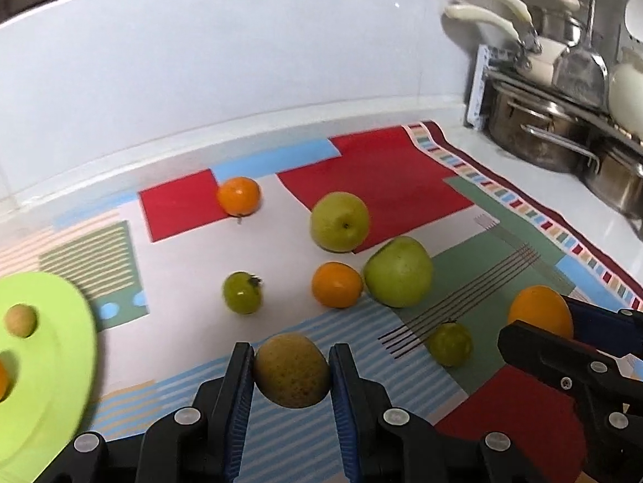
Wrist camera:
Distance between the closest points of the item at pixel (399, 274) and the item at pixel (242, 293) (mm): 72
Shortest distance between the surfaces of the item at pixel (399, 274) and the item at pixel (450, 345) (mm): 28
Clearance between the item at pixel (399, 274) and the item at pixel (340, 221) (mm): 40
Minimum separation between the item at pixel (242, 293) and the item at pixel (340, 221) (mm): 65
